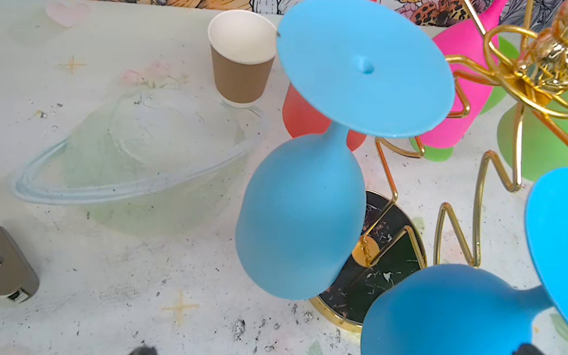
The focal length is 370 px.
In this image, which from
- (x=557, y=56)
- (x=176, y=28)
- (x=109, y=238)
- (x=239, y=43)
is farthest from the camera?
(x=176, y=28)

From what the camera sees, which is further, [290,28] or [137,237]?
[137,237]

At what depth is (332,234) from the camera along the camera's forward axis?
0.690ft

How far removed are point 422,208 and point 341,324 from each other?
0.19 metres

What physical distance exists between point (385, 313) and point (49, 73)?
48.1 centimetres

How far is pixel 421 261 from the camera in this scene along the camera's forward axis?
0.35 metres

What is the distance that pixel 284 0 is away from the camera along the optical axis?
0.64m

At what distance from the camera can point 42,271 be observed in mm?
386

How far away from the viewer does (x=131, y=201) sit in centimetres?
43.1

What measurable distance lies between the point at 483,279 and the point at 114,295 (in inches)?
13.05

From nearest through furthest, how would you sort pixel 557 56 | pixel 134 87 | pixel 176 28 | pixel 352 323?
1. pixel 557 56
2. pixel 352 323
3. pixel 134 87
4. pixel 176 28

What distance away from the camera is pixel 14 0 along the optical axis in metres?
0.55

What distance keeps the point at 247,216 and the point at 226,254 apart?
0.20m

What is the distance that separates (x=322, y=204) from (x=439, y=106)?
82mm

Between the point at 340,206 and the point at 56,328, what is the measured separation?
0.30 m

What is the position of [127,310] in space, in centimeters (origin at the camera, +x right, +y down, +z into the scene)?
(-14.2, 11.4, 37.9)

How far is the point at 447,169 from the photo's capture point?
0.53 meters

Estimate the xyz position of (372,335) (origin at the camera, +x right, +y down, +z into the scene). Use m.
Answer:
(0.058, 0.093, 0.235)

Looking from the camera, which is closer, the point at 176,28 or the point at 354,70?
the point at 354,70

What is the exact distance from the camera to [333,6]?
0.16m

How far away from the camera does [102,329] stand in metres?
0.37

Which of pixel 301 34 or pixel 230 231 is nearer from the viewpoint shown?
pixel 301 34

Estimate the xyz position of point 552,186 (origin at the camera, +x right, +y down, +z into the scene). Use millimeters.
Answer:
(103, 3, 129)
